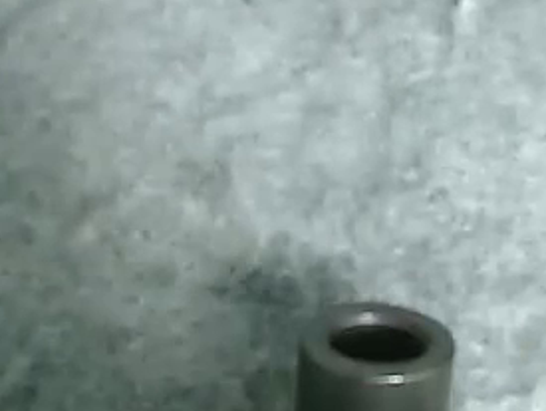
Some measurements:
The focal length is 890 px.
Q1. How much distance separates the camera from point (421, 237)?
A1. 13 cm

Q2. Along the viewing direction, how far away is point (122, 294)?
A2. 13 cm

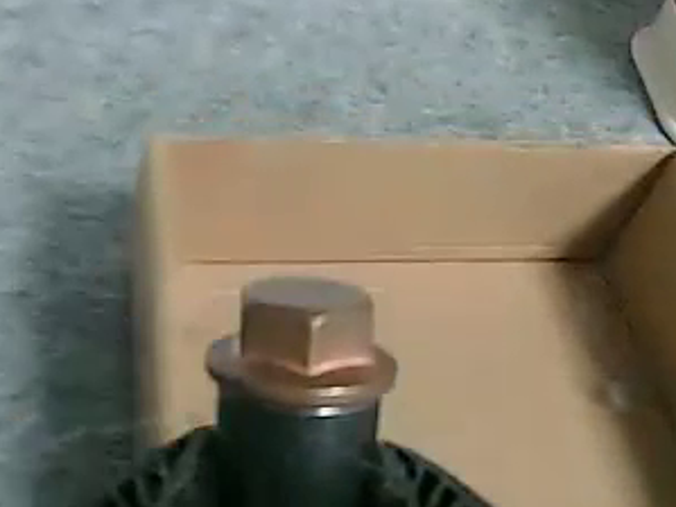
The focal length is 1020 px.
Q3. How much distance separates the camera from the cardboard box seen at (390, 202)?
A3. 28 cm

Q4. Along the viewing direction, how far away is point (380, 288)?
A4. 30 cm

